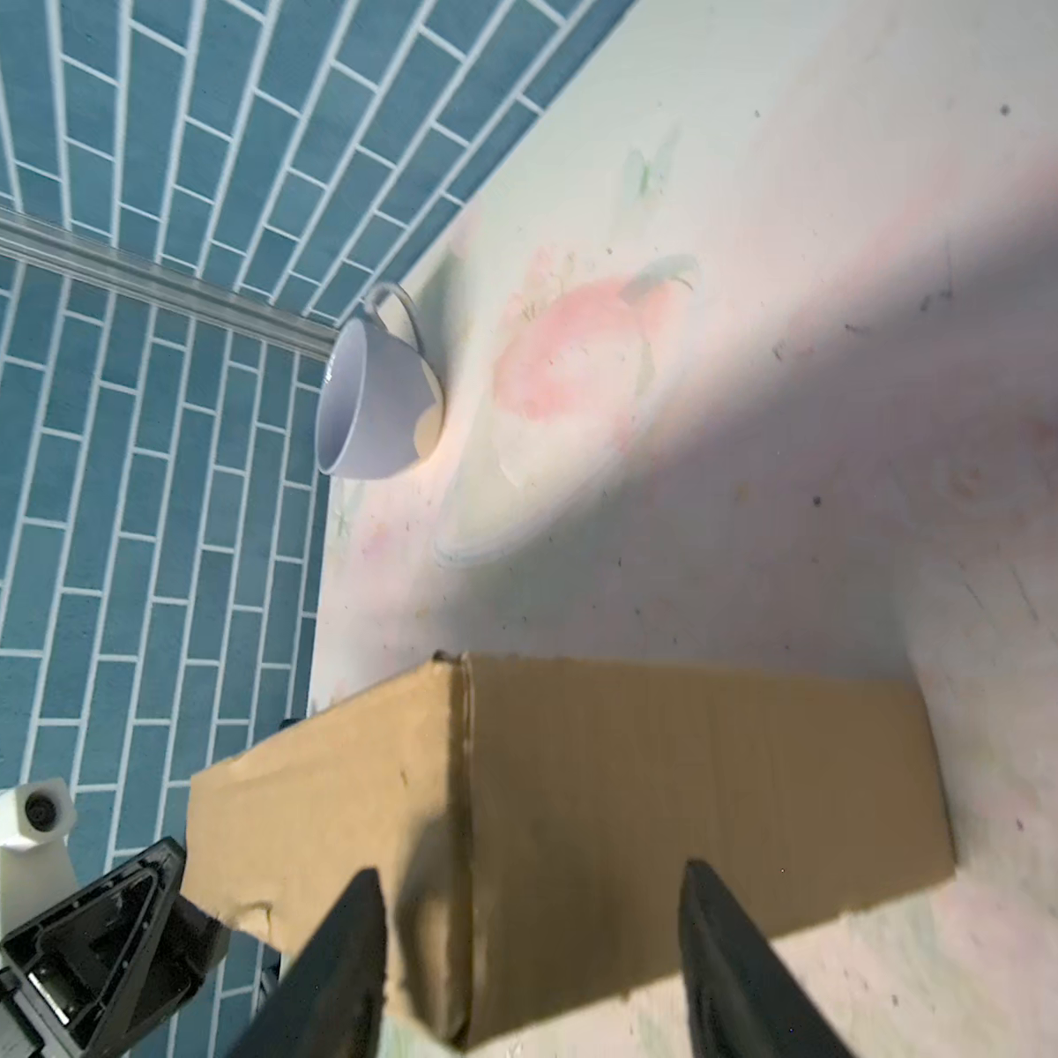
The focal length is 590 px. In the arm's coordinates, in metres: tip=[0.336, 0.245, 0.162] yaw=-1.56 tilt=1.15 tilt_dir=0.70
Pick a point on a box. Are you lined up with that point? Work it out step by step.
Box: at (529, 787)
Where the gripper would land, going straight down: (521, 886)
Gap right in the picture ~ 0.004 m
Gap up in the picture ~ 0.014 m
Picture right, in the arm's axes = (cos(yaw), sin(yaw)) = (cos(-1.56), sin(-1.56)) = (0.011, -1.000)
Picture up, in the arm's axes = (-sin(yaw), cos(yaw)) = (1.000, 0.011)
Move = gap right * picture right + gap up * picture up = 0.004 * (0.011, -1.000) + 0.014 * (1.000, 0.011) = (0.014, -0.004) m
Target = tip + move = (0.336, 0.245) + (0.014, -0.004) = (0.350, 0.241) m
Length of the move = sqrt(0.014**2 + (-0.004)**2) = 0.015 m
Lined up (within 0.02 m)? 0.015 < 0.02, so yes
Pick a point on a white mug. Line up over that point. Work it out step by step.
White mug: at (382, 398)
Where the gripper would land, going straight down: (521, 886)
Gap right in the picture ~ -0.297 m
Gap up in the picture ~ 0.257 m
Picture right, in the arm's axes = (cos(yaw), sin(yaw)) = (cos(-1.56), sin(-1.56)) = (0.011, -1.000)
Picture up, in the arm's axes = (-sin(yaw), cos(yaw)) = (1.000, 0.011)
Move = gap right * picture right + gap up * picture up = -0.297 * (0.011, -1.000) + 0.257 * (1.000, 0.011) = (0.254, 0.300) m
Target = tip + move = (0.336, 0.245) + (0.254, 0.300) = (0.590, 0.545) m
Length of the move = sqrt(0.254**2 + 0.300**2) = 0.393 m
Already lined up (within 0.02 m)? 0.393 >= 0.02, so no
